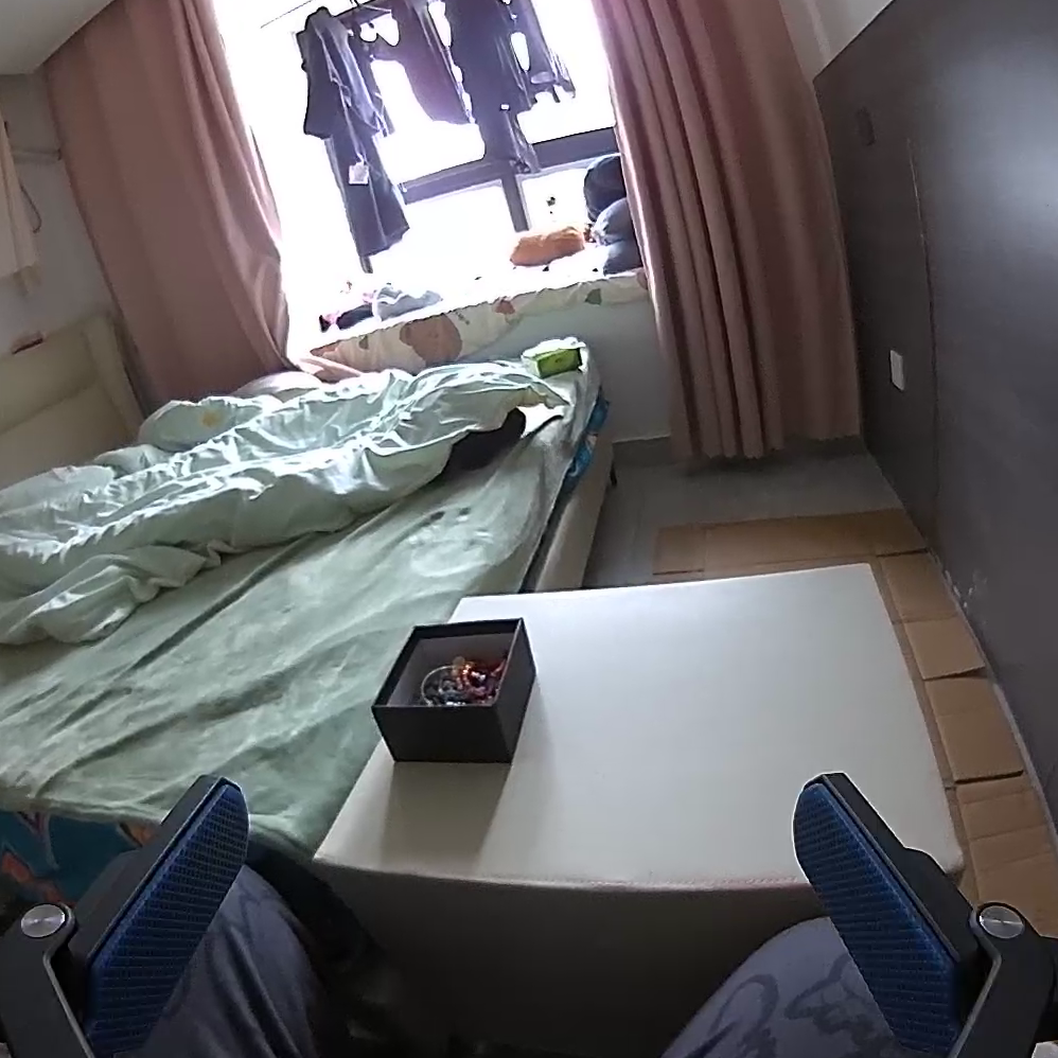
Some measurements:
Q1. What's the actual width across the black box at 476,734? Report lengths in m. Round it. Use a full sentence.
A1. Measured across, the black box at 476,734 comes to 0.12m.

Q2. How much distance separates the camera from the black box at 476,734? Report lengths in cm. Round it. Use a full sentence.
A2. The black box at 476,734 has a depth from the camera of 48cm.

